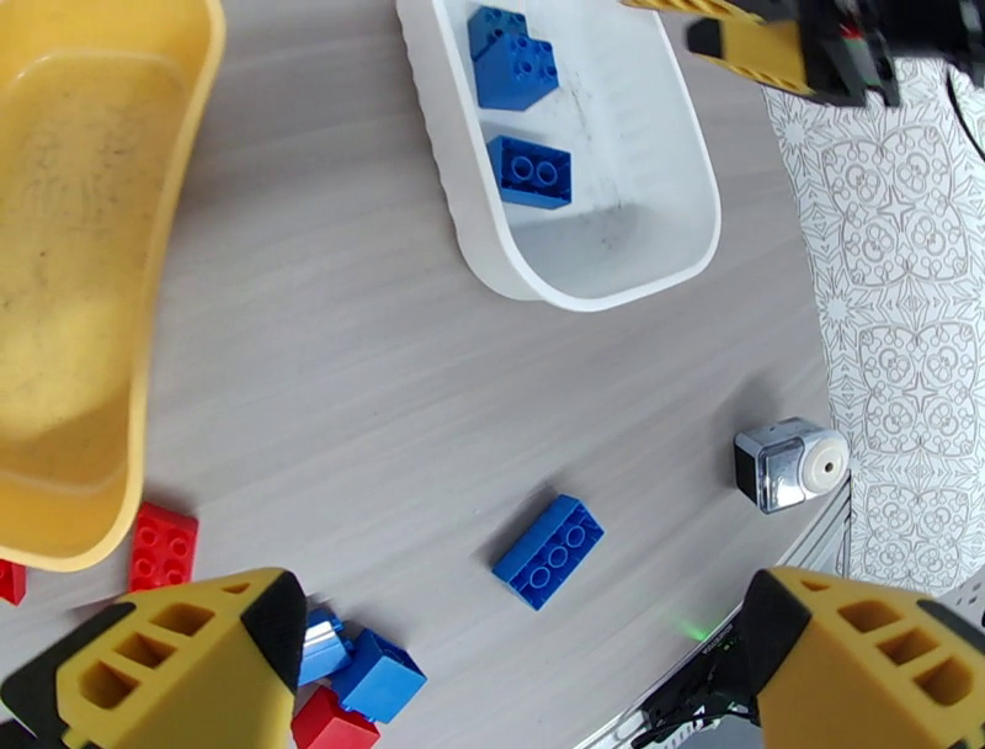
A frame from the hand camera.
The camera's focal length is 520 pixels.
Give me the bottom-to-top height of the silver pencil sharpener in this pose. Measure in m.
0.091
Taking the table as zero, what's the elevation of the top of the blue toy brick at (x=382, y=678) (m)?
0.032
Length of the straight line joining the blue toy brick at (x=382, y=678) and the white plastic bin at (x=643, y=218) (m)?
0.316
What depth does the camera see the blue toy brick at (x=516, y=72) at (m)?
0.244
